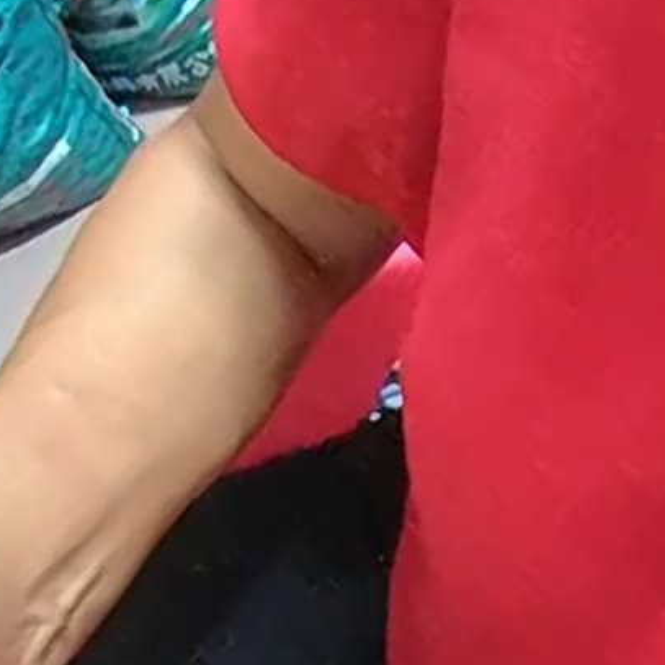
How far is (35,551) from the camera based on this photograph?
9.01 inches

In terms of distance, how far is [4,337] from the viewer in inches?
52.14

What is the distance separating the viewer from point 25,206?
1185mm

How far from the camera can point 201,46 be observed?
130.1 centimetres

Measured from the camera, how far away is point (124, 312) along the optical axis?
0.965 ft

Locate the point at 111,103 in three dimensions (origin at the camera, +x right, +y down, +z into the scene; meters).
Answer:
(-0.256, -0.266, 1.244)

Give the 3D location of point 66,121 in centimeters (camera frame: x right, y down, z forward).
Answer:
(-28.9, -22.9, 116.2)

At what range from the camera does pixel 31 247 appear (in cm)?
129.8

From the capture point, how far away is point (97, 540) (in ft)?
0.82

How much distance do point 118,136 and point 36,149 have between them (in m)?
0.15

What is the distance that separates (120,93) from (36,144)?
0.19m

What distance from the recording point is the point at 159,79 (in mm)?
1299

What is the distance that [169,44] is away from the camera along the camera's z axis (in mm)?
1277

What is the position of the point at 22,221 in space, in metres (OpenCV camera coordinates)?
(-0.345, -0.124, 1.197)
